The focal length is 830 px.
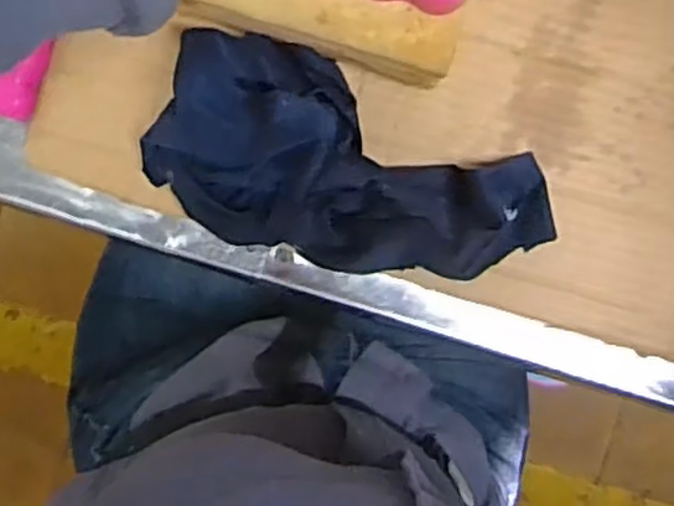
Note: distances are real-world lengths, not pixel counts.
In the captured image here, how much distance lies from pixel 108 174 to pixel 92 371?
0.199 m

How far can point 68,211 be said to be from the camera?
0.516 metres

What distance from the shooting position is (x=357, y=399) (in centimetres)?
52.7

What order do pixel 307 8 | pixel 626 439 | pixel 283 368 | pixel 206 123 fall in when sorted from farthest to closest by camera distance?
pixel 626 439
pixel 283 368
pixel 206 123
pixel 307 8

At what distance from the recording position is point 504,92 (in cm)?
50.2

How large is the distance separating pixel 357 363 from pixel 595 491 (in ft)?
2.732

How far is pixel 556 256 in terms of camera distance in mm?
516

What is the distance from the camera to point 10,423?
4.153 ft

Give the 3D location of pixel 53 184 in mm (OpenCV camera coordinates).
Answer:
(-178, -43, 516)

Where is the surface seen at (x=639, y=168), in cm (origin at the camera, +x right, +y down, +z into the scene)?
(18.0, -5.1, 50.5)

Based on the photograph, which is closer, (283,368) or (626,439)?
(283,368)

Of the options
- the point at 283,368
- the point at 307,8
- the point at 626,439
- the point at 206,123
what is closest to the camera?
the point at 307,8

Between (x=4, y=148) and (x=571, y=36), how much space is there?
0.354 m

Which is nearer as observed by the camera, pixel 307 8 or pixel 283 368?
pixel 307 8

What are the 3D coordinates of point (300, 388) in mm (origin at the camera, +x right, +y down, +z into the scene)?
(-23, 85, 524)

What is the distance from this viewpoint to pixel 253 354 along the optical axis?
0.535 meters

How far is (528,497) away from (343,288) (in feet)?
2.907

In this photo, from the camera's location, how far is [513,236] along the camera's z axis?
49.5cm

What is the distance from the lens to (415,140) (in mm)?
511

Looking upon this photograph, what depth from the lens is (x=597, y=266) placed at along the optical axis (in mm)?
518

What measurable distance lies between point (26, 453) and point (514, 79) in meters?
1.041

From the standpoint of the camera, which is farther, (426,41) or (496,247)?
(496,247)

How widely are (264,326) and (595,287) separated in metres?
0.214
